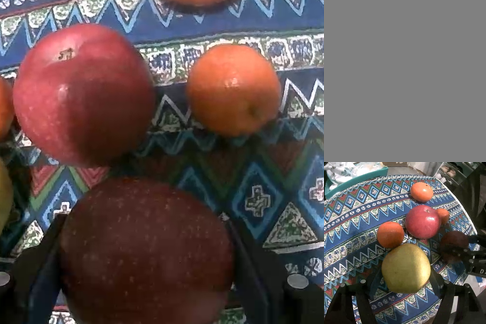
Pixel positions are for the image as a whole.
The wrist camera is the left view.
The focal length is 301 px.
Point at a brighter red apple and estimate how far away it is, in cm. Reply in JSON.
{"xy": [83, 95], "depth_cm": 11.9}
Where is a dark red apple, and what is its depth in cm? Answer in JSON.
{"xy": [147, 264], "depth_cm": 8.3}
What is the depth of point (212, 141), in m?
0.16
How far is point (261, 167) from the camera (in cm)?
15.4
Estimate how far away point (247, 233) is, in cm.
10.0
